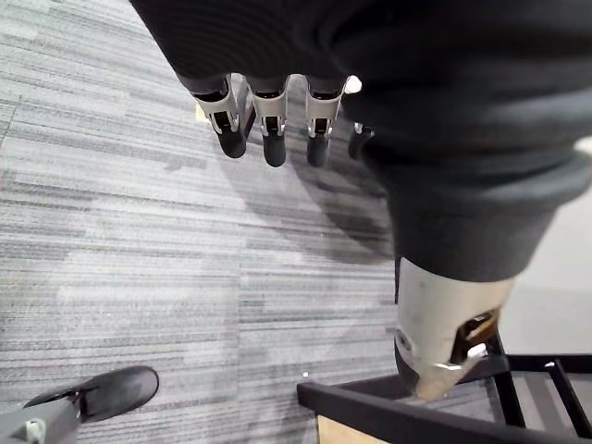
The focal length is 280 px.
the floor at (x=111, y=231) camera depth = 541 mm
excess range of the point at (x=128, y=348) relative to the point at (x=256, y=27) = 426 mm
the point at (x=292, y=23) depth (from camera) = 64 mm
